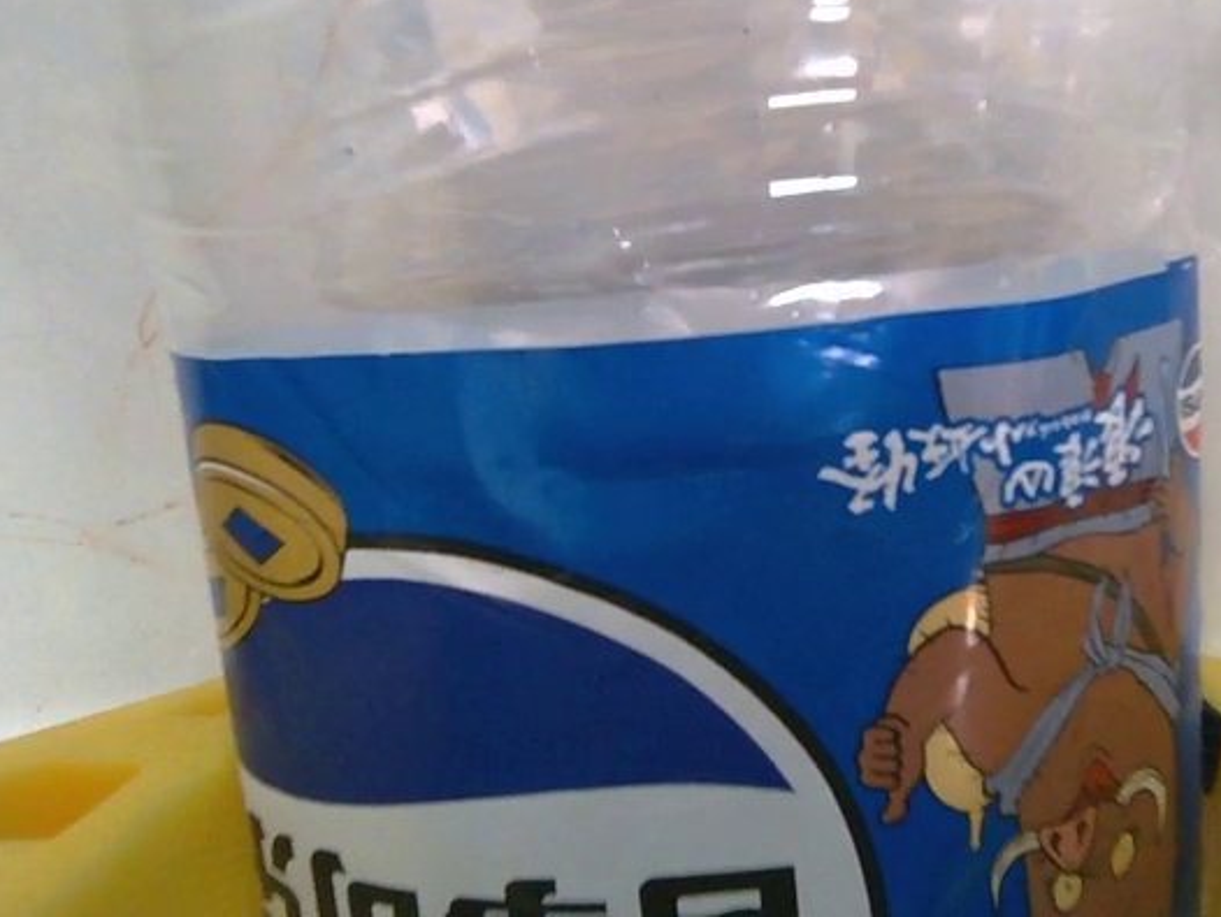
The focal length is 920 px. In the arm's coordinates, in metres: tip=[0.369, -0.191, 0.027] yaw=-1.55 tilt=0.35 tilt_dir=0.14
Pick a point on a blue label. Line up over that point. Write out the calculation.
Blue label: at (783, 621)
Spot straight below the gripper: (744, 659)
Error right in the image: about 0.004 m
Error up in the image: about 0.024 m
Image right, in the arm's axes = (cos(yaw), sin(yaw)) = (cos(-1.55), sin(-1.55)) = (0.021, -1.000)
Image up, in the arm's axes = (-sin(yaw), cos(yaw)) = (1.000, 0.021)
Move = error right * image right + error up * image up = 0.004 * (0.021, -1.000) + 0.024 * (1.000, 0.021) = (0.024, -0.003) m
Target = tip + move = (0.369, -0.191) + (0.024, -0.003) = (0.393, -0.194) m
Length of the move = sqrt(0.024^2 + (-0.003)^2) = 0.024 m
Lined up before moving (within 0.02 m)? 0.024 >= 0.02, so no
